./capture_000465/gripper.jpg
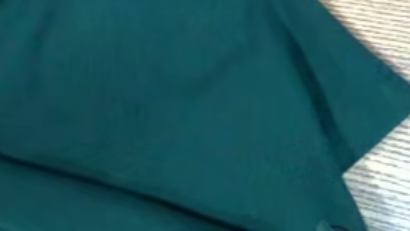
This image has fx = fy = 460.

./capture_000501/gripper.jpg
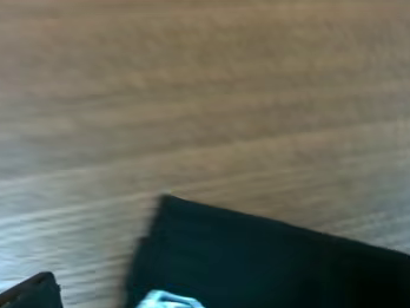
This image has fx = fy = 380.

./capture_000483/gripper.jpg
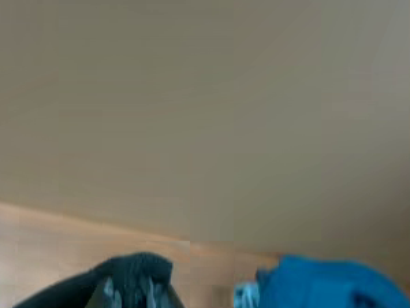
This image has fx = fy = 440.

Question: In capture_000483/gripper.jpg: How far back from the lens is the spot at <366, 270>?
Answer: Depth: 0.696 m.

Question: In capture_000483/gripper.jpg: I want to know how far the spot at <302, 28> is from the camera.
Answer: It's about 0.596 m away.

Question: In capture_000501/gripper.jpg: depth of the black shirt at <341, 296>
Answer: I'd say 0.136 m.

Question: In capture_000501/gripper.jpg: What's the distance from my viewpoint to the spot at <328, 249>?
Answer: 0.142 m from the camera.

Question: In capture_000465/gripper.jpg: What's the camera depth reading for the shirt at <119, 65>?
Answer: Approximately 0.214 m.

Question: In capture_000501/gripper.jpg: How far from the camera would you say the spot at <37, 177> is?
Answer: Approximately 0.147 m.

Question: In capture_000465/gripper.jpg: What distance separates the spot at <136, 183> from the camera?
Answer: Somewhere near 0.222 m.

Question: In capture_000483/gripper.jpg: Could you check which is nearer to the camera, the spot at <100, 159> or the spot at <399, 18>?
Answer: Pretty sure it's the spot at <399, 18>.

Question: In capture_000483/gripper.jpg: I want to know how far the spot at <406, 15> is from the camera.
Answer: Somewhere near 0.579 m.

